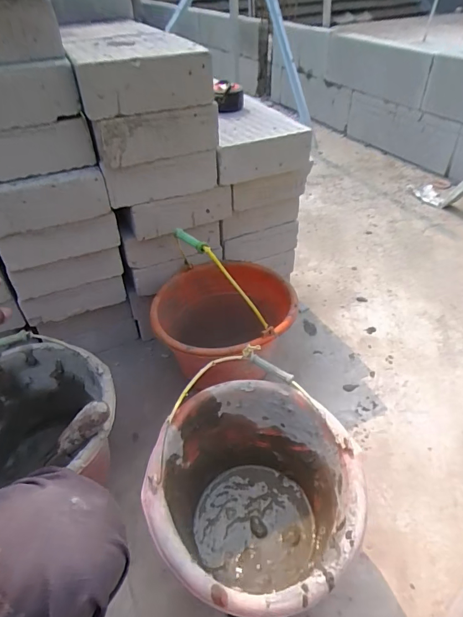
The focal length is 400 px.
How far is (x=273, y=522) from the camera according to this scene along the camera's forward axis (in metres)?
0.628

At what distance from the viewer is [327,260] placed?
1247mm

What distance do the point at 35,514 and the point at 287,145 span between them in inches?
27.91

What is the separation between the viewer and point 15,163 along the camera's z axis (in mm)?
614

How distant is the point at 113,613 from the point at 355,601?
0.346m

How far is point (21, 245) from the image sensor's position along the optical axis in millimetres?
681

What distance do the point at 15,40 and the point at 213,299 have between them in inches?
21.86

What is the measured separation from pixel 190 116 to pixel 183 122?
15 mm

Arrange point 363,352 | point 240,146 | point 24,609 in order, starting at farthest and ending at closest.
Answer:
point 363,352 > point 240,146 > point 24,609

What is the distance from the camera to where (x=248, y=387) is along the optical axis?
633 millimetres

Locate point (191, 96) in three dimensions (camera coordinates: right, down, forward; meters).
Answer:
(-0.062, -0.331, 0.628)

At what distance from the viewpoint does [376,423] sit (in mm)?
794

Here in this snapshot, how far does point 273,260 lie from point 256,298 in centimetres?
21.5

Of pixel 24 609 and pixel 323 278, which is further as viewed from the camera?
pixel 323 278

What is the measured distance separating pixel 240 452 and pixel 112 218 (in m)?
0.470

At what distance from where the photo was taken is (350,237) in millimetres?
1336

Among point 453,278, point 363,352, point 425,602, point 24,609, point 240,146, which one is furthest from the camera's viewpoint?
point 453,278

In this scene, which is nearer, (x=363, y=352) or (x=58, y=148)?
(x=58, y=148)

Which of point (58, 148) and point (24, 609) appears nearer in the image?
point (24, 609)

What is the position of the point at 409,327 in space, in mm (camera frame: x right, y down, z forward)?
(442, 46, 1005)

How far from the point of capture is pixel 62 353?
716mm

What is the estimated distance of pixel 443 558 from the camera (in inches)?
24.28

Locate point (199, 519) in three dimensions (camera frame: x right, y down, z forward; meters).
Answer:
(-0.051, 0.336, 0.643)
